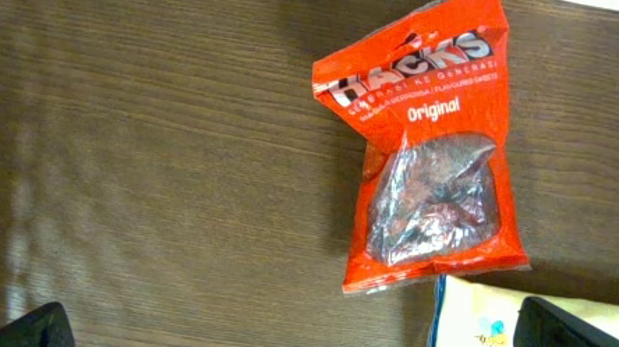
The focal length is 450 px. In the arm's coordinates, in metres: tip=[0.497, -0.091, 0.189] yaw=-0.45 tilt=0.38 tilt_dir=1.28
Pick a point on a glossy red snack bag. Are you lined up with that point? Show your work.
Glossy red snack bag: pixel (428, 142)
Where the gripper would land: (314, 193)
Gap right in the picture ≈ 0.059 m
Gap up in the picture ≈ 0.035 m
Picture right, in the arm's axes = (cos(yaw), sin(yaw)) = (cos(-0.45), sin(-0.45)) = (0.900, -0.435)
Picture up, in the arm's axes = (-sin(yaw), cos(yaw)) = (0.435, 0.900)
Move = gap right × picture right + gap up × picture up = 0.059 × (0.900, -0.435) + 0.035 × (0.435, 0.900) = (0.068, 0.006) m
Goal = tip + move = (0.497, -0.091) + (0.068, 0.006) = (0.565, -0.085) m
Length of the move = √(0.068² + 0.006²) = 0.068 m
Lined up (within 0.02 m)? 0.068 ≥ 0.02, so no
